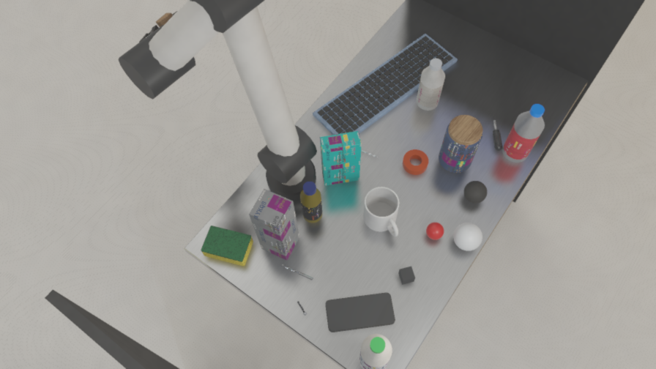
[request] Which of the bottle @ [524, 134] or the spot at [140, 200] is the shorter distance from the camera?
[reply] bottle @ [524, 134]
[request] How far does the camera sit from the jar @ [460, 143] in meters? Digits only.
[reply] 1.3
[request] Camera distance of the sponge @ [227, 245] in meters? Digits only.
[reply] 1.3
[request] In this image, which is closer: the spot at [411, 62] or the spot at [625, 221]?
[reply] spot at [411, 62]
[request] Quick check: how far is the sponge @ [227, 245] from the jar @ [460, 143] in meters? Digits only.
[reply] 0.6
[request] At what distance from the camera does the spot at [531, 30] appear in meters? Digits only.
[reply] 1.5
